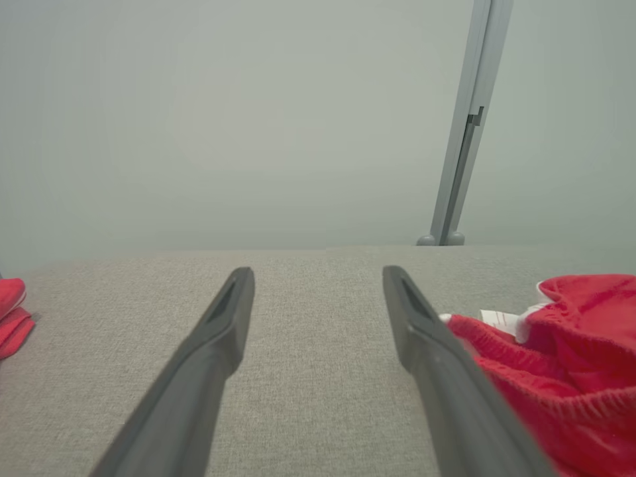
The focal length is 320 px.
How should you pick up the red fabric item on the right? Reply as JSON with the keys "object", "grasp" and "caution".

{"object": "red fabric item on the right", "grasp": "pinch a raised part of the fabric between the fingertips and lift slowly", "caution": "avoid pulling on the white tag or pressing the fingertips hard into the surface below"}

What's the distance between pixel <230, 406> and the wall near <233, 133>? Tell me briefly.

Around 0.505 meters, point to point.

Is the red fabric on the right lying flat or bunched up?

Bunched up

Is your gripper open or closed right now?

Open

